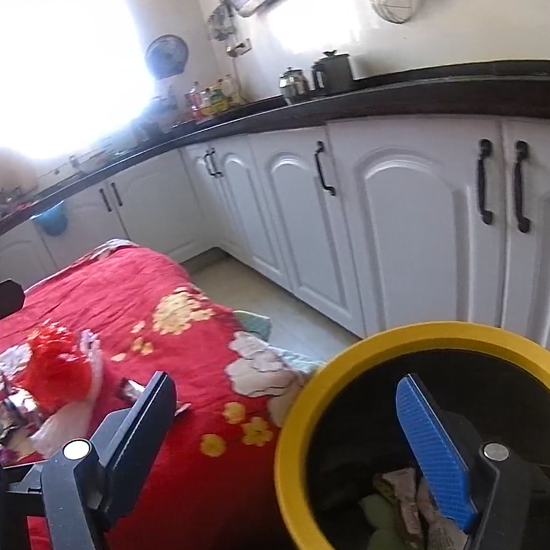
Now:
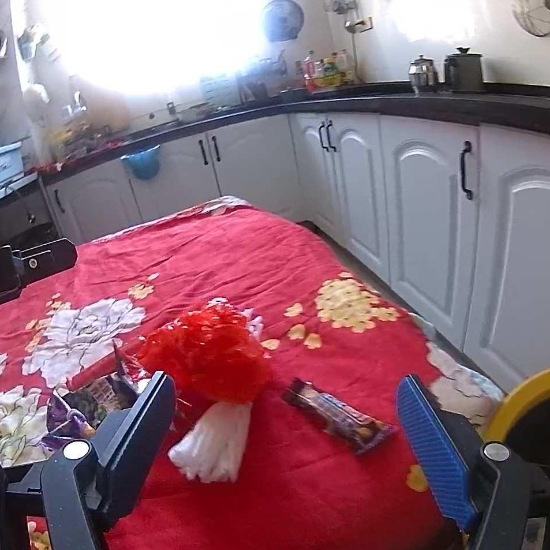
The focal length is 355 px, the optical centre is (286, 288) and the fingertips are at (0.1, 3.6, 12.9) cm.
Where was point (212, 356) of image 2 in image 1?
[46, 366]
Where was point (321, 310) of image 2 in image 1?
[155, 322]
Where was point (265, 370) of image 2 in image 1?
[86, 371]
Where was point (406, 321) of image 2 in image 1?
[221, 318]
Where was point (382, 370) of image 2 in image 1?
[190, 361]
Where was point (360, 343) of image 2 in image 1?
[178, 343]
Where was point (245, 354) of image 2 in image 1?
[66, 360]
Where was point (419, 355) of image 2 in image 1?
[222, 344]
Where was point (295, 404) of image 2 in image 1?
[123, 398]
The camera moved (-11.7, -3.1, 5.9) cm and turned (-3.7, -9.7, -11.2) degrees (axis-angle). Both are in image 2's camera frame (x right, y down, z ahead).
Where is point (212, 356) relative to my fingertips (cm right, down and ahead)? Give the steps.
In image 1: (46, 366)
Lens distortion: too large to triangulate
Depth: about 21.6 cm
Right of the camera: about -4.6 cm
Down from the camera: about 4.3 cm
From the fingertips = (right, down, depth) - fingertips = (-4.6, 4.3, 21.6) - (0.1, 3.6, 12.9) = (-4.7, 0.7, 8.7) cm
Between the fingers? no
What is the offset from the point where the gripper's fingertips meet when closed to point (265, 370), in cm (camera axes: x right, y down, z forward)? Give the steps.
In image 1: (86, 371)
Lens distortion: too large to triangulate
Depth: about 22.2 cm
Right of the camera = (x - centre x) * depth / focal length = (265 - 286) * 22.2 / 355 = -1.3 cm
Down from the camera = (y - centre y) * depth / focal length = (370 - 288) * 22.2 / 355 = 5.1 cm
From the fingertips = (right, down, depth) - fingertips = (-1.3, 5.1, 22.2) - (0.1, 3.6, 12.9) = (-1.4, 1.5, 9.3) cm
Between the fingers? no
